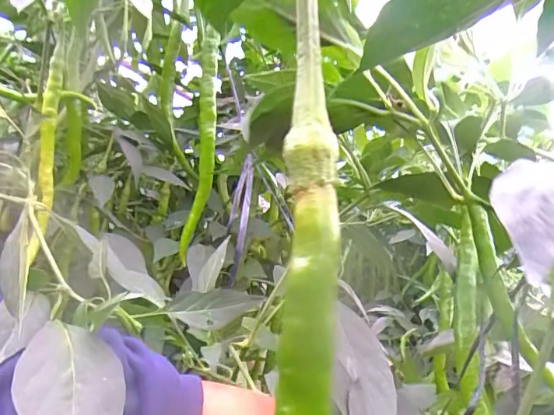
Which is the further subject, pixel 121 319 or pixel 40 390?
pixel 121 319

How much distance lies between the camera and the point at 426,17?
5.84 inches

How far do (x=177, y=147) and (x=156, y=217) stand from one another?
0.347 feet

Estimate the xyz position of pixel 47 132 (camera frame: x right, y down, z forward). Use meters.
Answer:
(-0.196, -0.064, 0.396)

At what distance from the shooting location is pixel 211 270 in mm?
325

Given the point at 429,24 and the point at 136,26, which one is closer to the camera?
the point at 429,24

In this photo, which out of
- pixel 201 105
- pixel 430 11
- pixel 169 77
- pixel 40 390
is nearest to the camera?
pixel 430 11

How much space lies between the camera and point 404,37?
0.508ft

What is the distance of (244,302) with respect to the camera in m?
0.301

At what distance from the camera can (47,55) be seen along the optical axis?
1.283 ft

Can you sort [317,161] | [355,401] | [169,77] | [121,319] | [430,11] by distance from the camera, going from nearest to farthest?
[317,161] < [430,11] < [355,401] < [121,319] < [169,77]

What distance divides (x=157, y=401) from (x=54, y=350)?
57mm

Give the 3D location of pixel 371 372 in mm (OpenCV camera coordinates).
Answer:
(54, 95, 265)

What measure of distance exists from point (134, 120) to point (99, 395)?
549mm

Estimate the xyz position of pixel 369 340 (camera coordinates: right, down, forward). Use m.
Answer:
(0.057, 0.082, 0.283)

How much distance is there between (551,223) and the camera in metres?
0.155

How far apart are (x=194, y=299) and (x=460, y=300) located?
17.3cm

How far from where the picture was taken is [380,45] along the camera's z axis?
15.9 centimetres

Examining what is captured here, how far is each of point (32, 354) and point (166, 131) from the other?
0.452 metres

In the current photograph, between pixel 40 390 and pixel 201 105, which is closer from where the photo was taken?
pixel 40 390

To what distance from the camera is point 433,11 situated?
146 mm

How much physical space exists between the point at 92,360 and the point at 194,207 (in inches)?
11.59

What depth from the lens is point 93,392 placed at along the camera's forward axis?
0.606ft
